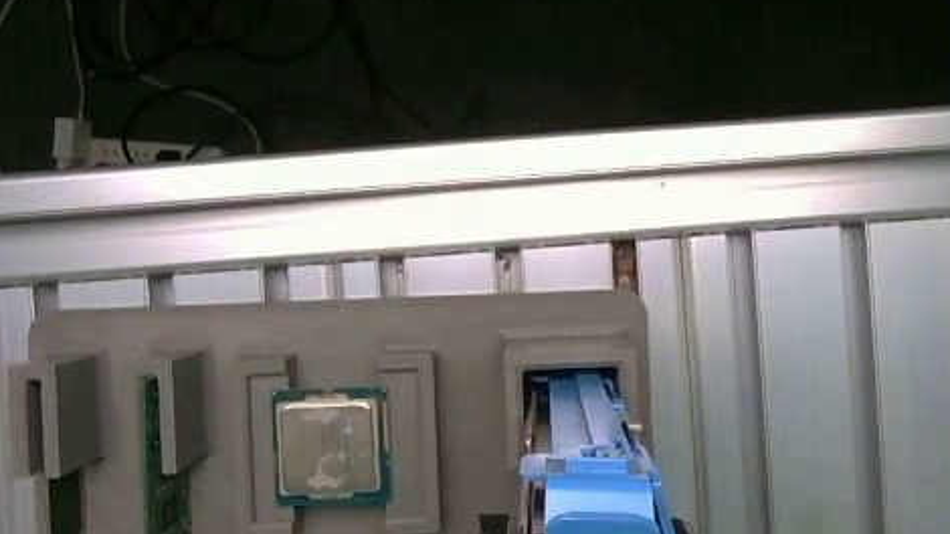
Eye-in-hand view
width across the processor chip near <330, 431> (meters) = 0.036
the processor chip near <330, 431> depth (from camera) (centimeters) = 25.5
